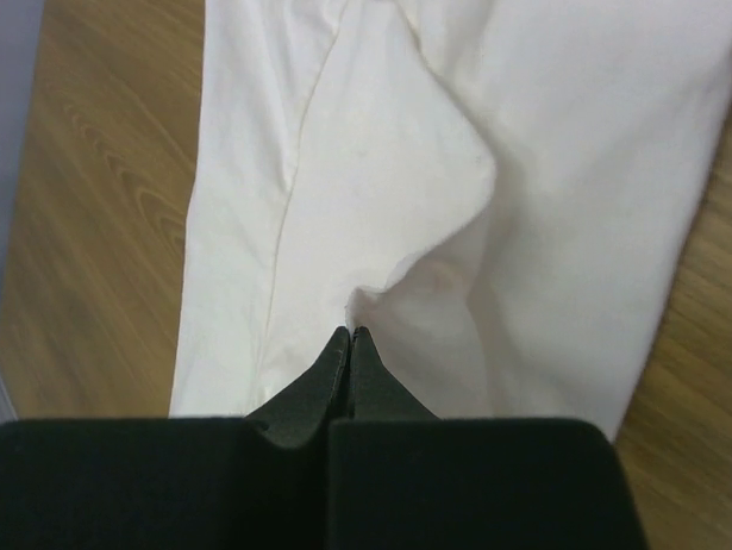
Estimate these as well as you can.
What is the distance between the spot at pixel 238,374 and the spot at pixel 43,297, measured point to point?
[1] 354 millimeters [2] 667 millimeters [3] 1256 millimeters
1

How far apart, point to point, are the spot at pixel 655,51 and the spot at pixel 231,13?
[1] 196 millimeters [2] 818 millimeters [3] 96 millimeters [4] 400 millimeters
1

How far away does the spot at pixel 151,175 sit from the point where this was shot?
[1] 333 millimeters [2] 655 millimeters
1

How much distance separates the camera from the spot at pixel 43,297?
[1] 751 millimeters [2] 318 millimeters [3] 489 millimeters
3

